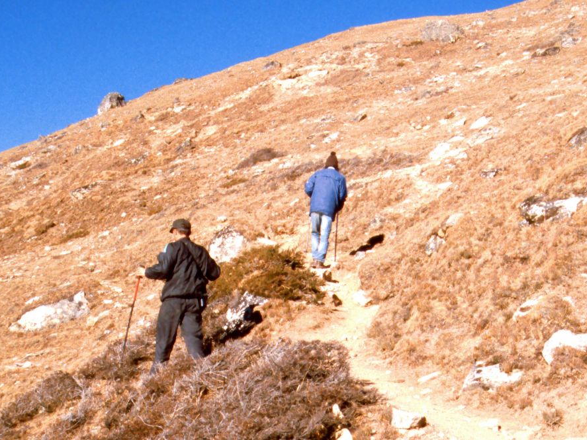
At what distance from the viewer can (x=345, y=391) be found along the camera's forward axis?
5525 mm

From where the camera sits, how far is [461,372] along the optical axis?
5993 millimetres

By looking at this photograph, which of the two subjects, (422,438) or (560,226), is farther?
(560,226)

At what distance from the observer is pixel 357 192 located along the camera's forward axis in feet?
50.6

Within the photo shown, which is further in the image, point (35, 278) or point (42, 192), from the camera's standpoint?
point (42, 192)

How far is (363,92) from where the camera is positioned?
31.6 metres

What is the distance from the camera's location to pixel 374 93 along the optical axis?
3047cm

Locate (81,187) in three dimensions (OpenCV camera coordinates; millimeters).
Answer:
(-10572, -1619, 25183)

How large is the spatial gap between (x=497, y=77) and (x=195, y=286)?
24249 millimetres

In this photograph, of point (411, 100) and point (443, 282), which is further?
point (411, 100)

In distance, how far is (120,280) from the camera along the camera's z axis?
1381 centimetres

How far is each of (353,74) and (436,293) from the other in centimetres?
3066

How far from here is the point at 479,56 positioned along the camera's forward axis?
106 ft

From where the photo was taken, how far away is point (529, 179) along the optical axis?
10.9m

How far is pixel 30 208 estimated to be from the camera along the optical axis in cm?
2474

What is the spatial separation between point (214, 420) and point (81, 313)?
820 cm

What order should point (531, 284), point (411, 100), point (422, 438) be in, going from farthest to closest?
point (411, 100), point (531, 284), point (422, 438)

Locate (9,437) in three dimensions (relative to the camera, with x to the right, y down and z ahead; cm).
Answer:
(-394, 301, 698)

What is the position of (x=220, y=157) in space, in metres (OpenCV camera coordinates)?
(-3.85, -3.29, 26.55)

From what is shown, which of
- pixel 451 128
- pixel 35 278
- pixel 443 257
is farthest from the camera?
pixel 451 128

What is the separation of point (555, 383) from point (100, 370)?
6.52 meters

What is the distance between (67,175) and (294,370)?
92.3 ft

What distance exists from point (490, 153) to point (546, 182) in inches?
185
